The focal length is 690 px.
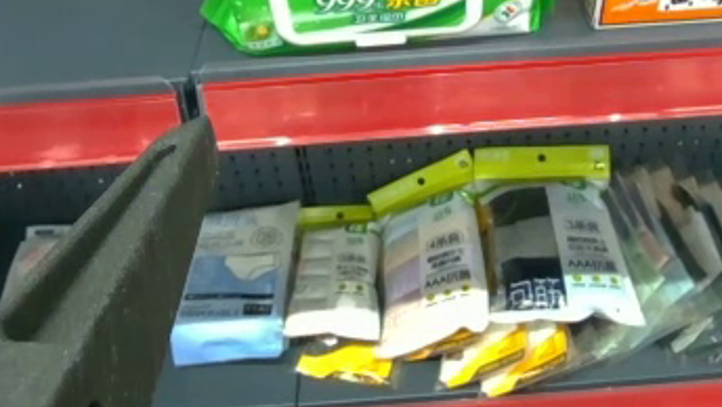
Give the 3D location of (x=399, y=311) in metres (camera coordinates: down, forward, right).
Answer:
(0.111, 0.727, 0.043)

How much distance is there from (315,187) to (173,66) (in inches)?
17.09

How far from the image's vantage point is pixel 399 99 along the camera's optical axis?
1.306 feet

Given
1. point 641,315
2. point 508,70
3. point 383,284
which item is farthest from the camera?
point 383,284

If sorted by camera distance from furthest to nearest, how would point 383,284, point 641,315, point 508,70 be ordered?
point 383,284
point 641,315
point 508,70

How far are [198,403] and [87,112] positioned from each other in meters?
0.41

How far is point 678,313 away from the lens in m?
0.70

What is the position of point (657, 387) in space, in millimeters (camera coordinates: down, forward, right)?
(184, 685, 299)

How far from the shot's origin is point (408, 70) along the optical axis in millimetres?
393

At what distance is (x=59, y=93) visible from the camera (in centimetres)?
41.1

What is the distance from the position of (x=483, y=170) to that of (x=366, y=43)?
0.41 meters

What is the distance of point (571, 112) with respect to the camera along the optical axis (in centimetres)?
39.7

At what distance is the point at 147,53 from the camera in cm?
42.9

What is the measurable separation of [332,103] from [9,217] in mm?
645

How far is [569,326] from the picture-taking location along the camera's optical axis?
0.68 meters

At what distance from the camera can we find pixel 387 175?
0.83 metres

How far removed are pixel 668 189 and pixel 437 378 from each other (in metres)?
0.36

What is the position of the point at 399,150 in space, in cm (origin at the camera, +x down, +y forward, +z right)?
(-6.3, 80.7, 4.8)

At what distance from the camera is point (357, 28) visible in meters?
0.38

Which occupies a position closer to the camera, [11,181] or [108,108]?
[108,108]

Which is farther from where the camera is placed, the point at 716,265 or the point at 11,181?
the point at 11,181

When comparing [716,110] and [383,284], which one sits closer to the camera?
[716,110]

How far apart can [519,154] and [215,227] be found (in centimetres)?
35.7
